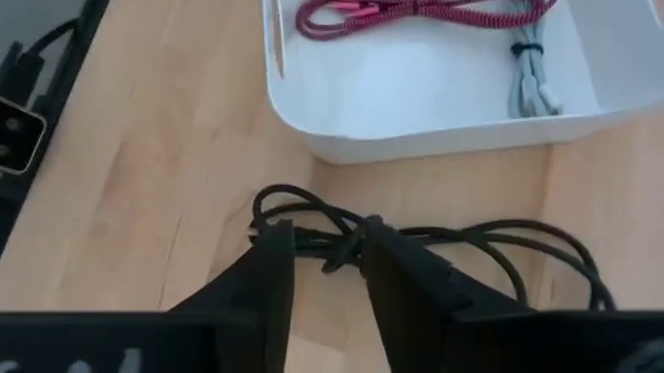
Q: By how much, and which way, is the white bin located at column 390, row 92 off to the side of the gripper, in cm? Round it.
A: Right: 5 cm
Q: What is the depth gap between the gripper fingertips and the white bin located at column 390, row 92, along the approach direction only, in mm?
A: Approximately 148 mm
